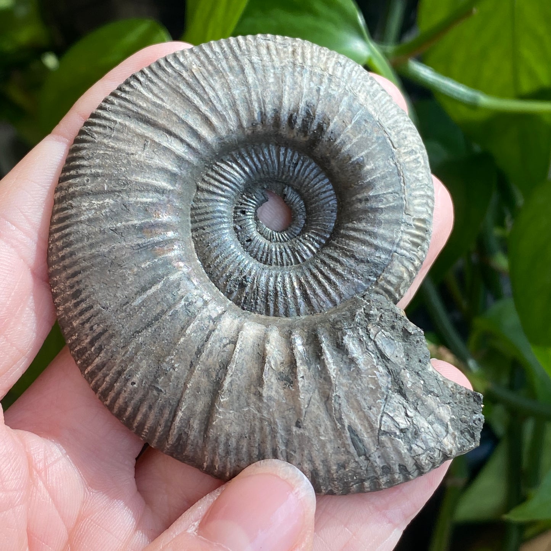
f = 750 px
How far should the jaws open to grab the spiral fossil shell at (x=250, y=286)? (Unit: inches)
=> Just about 3.2 inches.
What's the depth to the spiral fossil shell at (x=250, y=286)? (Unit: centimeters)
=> About 13.4 centimeters.
